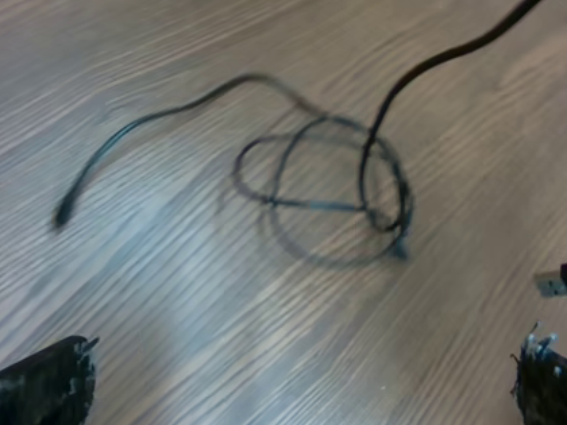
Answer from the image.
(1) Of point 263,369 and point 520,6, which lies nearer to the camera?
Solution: Point 263,369, by the look of it.
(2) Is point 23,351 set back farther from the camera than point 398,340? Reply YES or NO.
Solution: NO
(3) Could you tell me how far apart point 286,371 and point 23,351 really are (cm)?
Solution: 20.1 centimetres or so.
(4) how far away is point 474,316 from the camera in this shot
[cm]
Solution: 44.8 centimetres or so.
